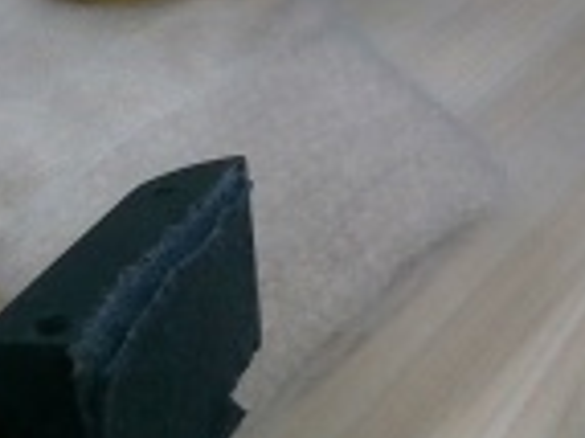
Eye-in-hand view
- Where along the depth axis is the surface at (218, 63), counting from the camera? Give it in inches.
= 7.5
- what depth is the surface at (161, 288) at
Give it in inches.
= 3.1
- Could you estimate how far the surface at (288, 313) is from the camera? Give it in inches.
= 6.5
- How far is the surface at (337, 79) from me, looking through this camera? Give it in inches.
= 7.5
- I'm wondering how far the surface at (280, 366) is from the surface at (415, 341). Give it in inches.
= 1.1
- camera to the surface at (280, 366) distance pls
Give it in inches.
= 6.5
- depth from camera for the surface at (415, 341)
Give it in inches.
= 6.9
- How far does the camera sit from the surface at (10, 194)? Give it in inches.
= 7.0
